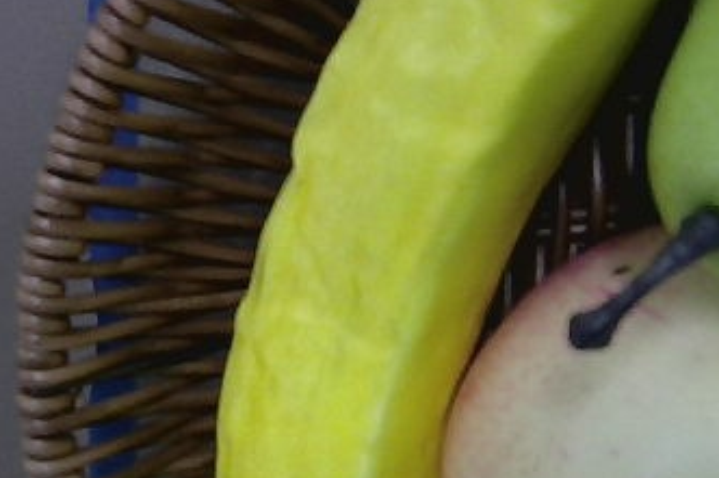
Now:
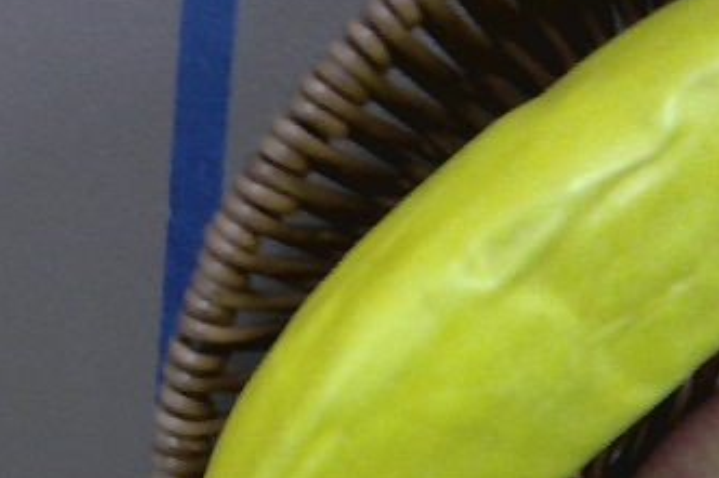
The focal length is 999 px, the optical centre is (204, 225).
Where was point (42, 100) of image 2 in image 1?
out of view
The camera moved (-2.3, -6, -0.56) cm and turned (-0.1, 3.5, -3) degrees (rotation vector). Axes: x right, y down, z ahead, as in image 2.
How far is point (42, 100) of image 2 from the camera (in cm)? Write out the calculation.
Match in image 1: out of view, so can't triangulate
Depth ≈ 19.1 cm
